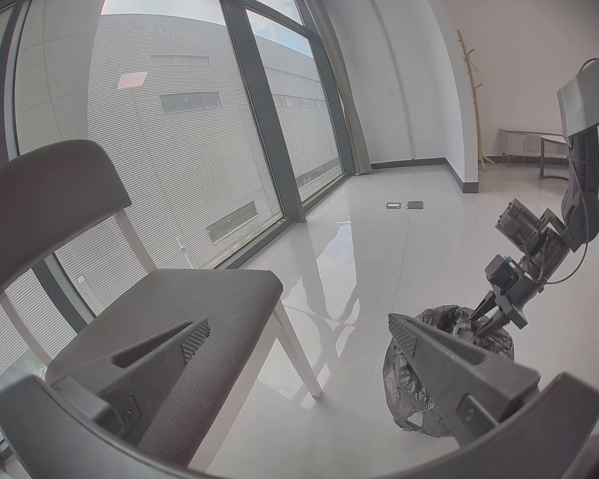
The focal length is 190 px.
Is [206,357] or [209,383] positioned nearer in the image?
[209,383]

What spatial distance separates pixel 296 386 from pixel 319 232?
98.6cm

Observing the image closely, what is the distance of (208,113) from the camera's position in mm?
966

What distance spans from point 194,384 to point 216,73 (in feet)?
5.068

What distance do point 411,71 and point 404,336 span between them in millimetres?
3052

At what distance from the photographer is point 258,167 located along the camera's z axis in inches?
53.11

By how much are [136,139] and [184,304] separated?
917 millimetres

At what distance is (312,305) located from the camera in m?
0.787

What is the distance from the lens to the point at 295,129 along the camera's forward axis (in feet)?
5.488

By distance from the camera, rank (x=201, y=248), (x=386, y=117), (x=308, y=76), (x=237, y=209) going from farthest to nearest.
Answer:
(x=386, y=117) → (x=308, y=76) → (x=237, y=209) → (x=201, y=248)

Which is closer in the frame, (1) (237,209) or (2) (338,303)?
(2) (338,303)

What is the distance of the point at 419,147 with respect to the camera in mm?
2235

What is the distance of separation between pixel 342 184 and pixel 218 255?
1790 mm

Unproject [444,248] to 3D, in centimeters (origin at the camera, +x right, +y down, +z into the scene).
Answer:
(73.5, 5.6, 85.1)

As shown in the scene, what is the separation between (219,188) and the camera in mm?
1101

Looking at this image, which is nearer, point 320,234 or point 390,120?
point 320,234

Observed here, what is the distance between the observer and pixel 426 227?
3.447ft

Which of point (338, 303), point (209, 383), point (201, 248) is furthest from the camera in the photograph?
point (201, 248)

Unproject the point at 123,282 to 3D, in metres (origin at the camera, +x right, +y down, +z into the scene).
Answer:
(-0.803, 0.216, 0.684)

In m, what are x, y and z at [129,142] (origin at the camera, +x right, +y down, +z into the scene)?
(-0.793, -0.439, 0.639)

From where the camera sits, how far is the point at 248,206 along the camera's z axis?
51.30 inches

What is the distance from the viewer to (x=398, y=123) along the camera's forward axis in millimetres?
2199

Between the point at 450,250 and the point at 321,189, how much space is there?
1518mm
